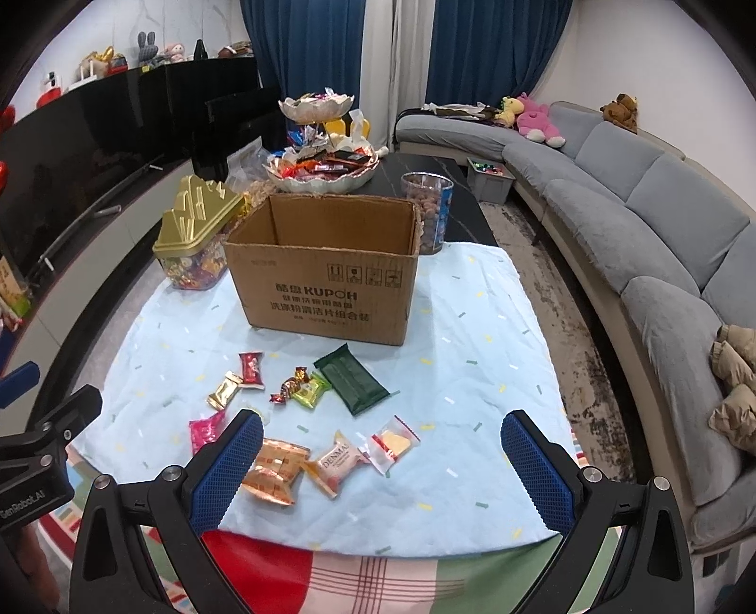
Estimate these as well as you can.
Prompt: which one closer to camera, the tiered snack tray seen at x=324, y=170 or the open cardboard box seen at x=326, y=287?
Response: The open cardboard box

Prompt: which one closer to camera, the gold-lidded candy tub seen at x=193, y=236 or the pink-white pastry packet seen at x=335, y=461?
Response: The pink-white pastry packet

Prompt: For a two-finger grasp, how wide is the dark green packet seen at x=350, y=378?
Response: ~4.7 cm

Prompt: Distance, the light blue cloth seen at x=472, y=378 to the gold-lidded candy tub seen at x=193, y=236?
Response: ~48.8 cm

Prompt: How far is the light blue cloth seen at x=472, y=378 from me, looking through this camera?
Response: ~36.9 cm

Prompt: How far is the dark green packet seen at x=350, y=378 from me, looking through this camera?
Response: ~35.4 cm

